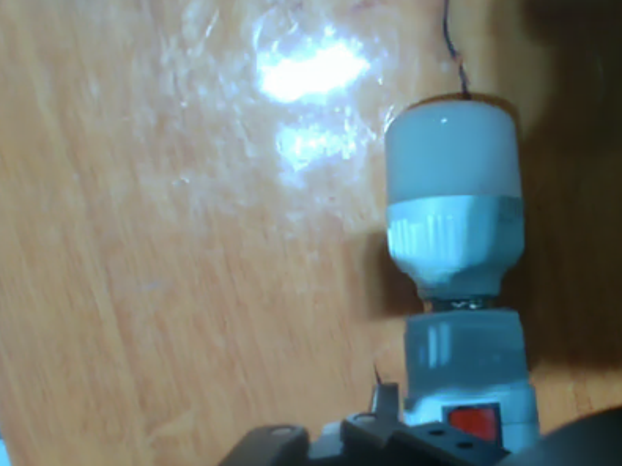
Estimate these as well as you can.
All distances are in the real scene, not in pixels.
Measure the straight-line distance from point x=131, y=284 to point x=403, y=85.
About 5.5in apart.
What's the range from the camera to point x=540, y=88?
That's 10.6in.
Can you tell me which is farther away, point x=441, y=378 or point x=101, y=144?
Probably point x=101, y=144.
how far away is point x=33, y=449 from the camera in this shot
Its depth is about 13.0in.
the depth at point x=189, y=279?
The depth is 11.9in.
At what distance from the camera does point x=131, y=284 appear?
Roughly 12.1in from the viewpoint.
